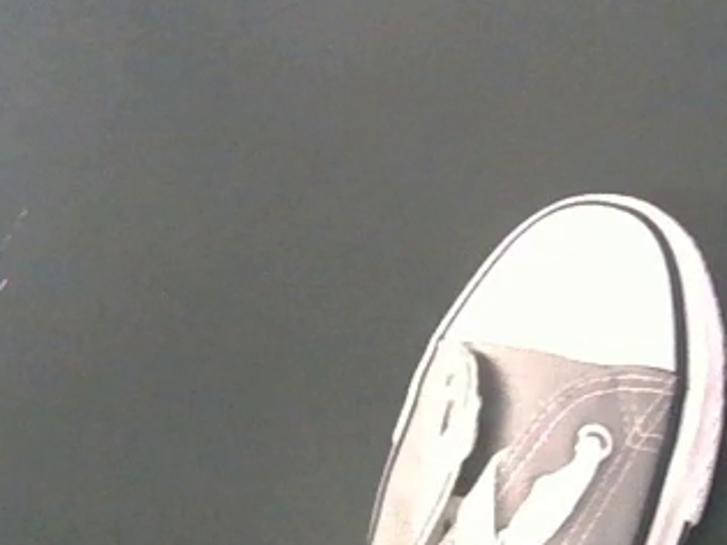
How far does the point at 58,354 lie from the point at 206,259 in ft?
0.260

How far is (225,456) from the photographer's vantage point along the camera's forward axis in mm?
327

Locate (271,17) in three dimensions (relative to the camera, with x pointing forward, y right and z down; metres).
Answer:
(0.453, -0.043, -0.120)

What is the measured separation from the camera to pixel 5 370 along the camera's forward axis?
41.3 cm

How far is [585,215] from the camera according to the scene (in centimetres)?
25.6

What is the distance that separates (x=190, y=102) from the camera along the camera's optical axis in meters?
0.450

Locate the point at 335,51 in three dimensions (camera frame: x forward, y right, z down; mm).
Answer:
(415, -11, -96)

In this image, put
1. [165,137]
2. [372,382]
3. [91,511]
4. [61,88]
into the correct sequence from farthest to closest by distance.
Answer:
[61,88], [165,137], [91,511], [372,382]

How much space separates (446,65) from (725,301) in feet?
0.532

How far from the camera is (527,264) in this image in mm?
258

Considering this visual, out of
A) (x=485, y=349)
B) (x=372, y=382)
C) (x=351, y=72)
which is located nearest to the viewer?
(x=485, y=349)

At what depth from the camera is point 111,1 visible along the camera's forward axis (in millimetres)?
538

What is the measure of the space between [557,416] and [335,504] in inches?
4.08

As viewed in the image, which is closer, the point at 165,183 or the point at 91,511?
the point at 91,511

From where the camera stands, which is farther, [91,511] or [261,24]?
[261,24]

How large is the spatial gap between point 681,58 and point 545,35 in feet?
0.191

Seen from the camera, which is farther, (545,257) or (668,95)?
(668,95)

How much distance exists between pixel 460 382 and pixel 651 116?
0.133m

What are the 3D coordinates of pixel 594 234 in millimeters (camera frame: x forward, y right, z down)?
(250, 64, -10)

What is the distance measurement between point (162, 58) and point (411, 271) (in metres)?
0.220

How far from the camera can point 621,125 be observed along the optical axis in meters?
0.317

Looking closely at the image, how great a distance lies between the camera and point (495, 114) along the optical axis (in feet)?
1.146

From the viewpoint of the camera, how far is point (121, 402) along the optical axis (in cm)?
36.7
